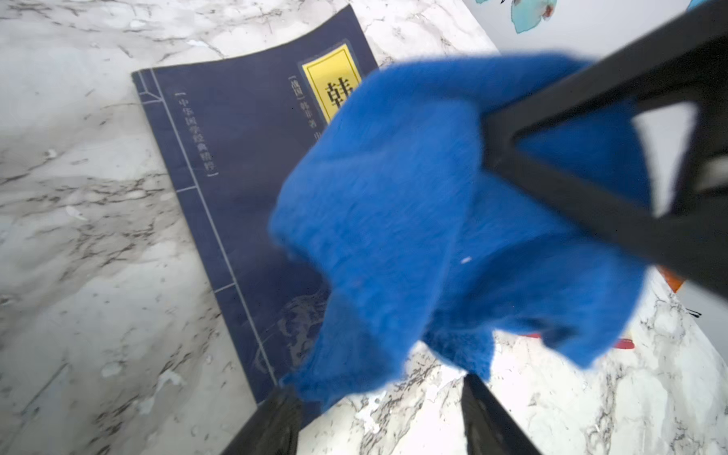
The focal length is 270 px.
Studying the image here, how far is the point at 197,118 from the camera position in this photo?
0.15 meters

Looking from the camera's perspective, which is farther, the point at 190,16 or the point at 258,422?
the point at 190,16

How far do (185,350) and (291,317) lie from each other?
0.147 feet

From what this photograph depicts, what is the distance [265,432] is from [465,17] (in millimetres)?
427

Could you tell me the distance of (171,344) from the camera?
4.67 inches

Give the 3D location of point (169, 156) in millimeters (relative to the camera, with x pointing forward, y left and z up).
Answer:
(139, 96, 33)

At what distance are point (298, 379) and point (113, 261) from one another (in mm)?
93

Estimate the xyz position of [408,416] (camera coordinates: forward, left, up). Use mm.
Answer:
(145, -24, -95)

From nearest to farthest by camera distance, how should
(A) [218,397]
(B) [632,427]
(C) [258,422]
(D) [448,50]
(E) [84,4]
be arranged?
1. (C) [258,422]
2. (A) [218,397]
3. (E) [84,4]
4. (B) [632,427]
5. (D) [448,50]

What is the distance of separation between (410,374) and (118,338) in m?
0.14

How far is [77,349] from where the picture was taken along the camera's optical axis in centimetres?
10.8

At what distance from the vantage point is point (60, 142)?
0.421 feet

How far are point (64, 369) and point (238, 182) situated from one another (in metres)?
0.09

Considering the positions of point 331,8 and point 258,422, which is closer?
point 258,422

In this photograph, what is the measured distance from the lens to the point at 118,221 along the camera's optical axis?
0.416 ft

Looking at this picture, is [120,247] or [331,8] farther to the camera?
[331,8]

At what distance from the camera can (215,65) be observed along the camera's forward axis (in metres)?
0.17

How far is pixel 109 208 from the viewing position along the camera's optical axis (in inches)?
5.00

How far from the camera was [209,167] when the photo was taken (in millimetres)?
140

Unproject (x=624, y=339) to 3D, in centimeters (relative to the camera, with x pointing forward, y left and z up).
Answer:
(22.3, -22.3, -8.9)

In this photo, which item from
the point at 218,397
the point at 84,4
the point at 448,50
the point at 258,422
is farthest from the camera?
the point at 448,50

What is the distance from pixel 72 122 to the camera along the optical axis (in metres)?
0.13
